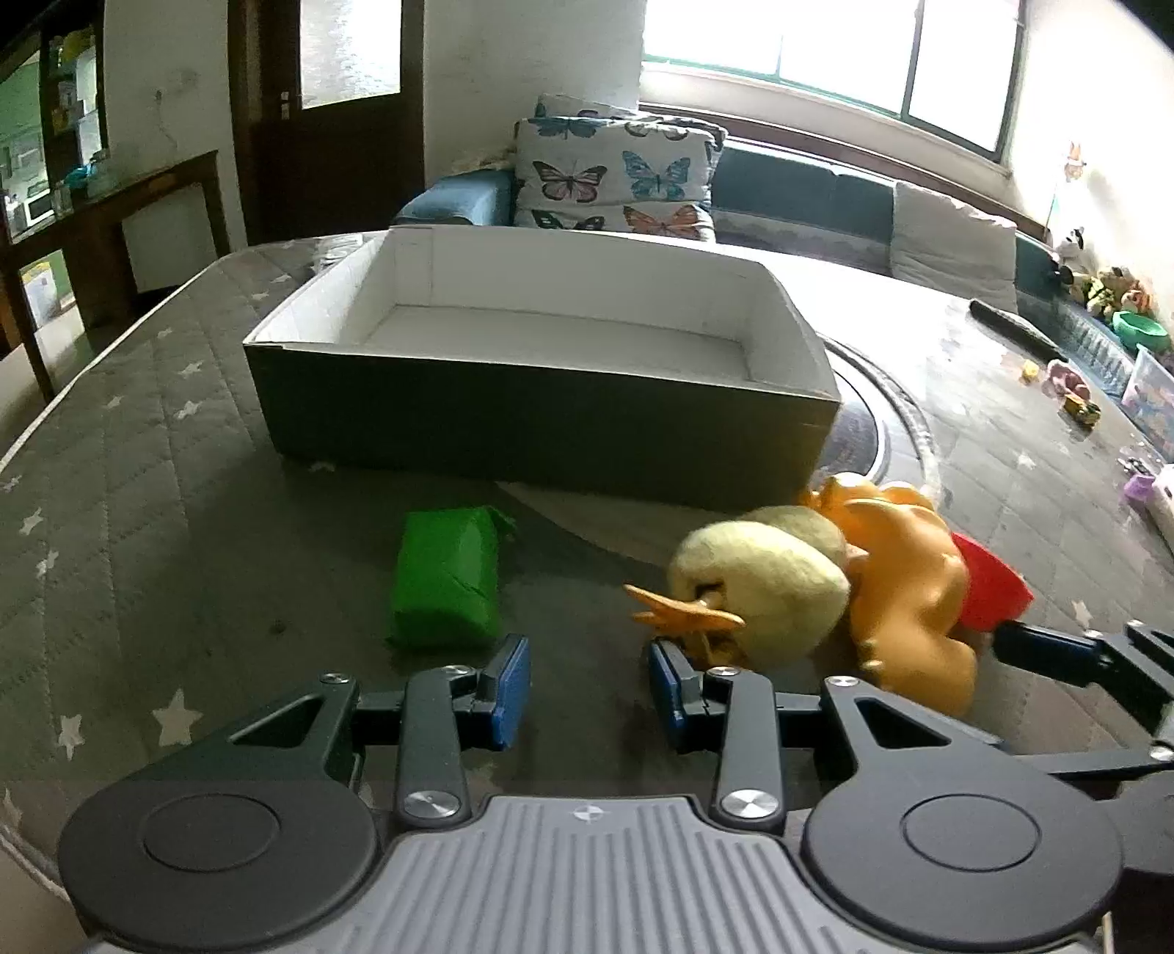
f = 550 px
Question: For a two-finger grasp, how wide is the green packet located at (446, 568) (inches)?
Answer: 1.4 in

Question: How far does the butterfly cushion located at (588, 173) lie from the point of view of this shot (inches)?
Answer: 54.1 in

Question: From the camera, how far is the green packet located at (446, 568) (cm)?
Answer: 18.7 cm

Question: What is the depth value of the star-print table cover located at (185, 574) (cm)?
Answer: 20.4 cm

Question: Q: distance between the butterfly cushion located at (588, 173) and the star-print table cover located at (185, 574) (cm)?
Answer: 156.9 cm

